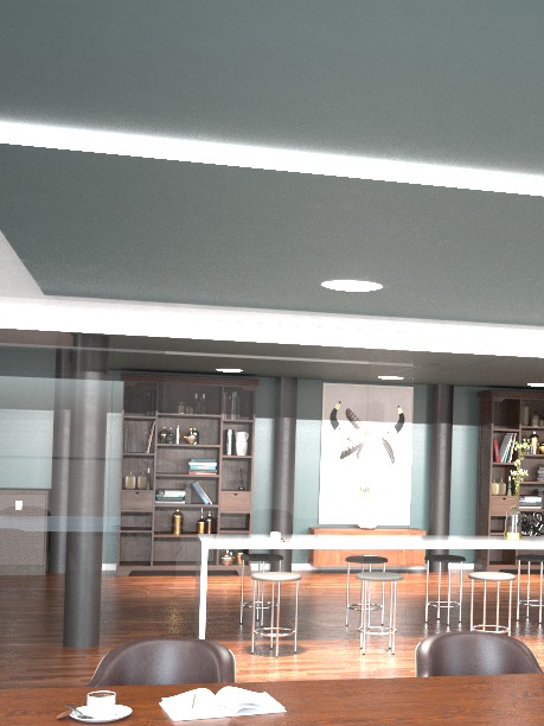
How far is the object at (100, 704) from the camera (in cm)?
256.0
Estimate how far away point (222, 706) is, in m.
2.668
